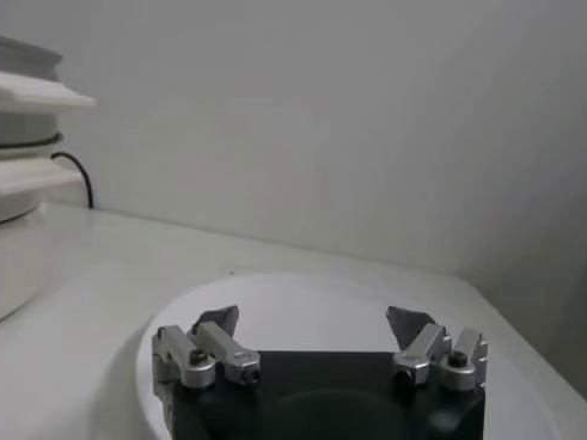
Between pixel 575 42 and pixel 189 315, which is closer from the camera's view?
pixel 189 315

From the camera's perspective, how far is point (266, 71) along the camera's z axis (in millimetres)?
582

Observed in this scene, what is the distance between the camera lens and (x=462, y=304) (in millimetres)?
551

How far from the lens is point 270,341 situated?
367 mm

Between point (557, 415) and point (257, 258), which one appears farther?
point (257, 258)

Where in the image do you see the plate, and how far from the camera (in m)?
(269, 299), 0.421 m

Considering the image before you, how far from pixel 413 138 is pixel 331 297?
0.300 meters

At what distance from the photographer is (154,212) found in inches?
25.33

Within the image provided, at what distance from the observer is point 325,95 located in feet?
1.928

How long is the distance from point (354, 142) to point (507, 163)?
0.802 feet

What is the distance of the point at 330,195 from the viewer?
2.066ft

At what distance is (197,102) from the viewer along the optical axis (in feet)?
1.965

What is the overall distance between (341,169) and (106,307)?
388mm

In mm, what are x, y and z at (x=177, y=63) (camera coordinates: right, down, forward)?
(-175, -236, 592)

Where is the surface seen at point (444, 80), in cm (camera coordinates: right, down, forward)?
(22.4, -20.7, 57.9)

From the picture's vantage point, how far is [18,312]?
343mm

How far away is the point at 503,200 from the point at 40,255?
0.636 metres
